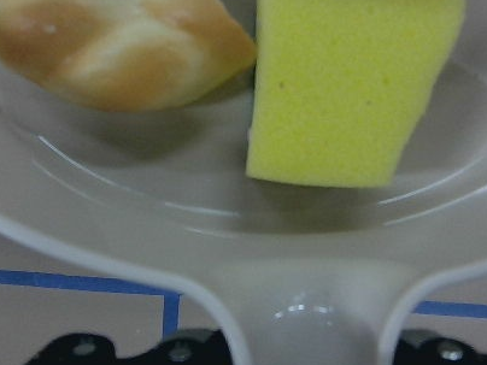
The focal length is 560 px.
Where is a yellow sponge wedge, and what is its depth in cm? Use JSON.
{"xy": [358, 37], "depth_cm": 14.7}
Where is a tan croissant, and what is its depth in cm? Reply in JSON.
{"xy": [110, 48], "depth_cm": 14.6}
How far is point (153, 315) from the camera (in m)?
0.351
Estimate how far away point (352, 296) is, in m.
0.124
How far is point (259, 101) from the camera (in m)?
0.153
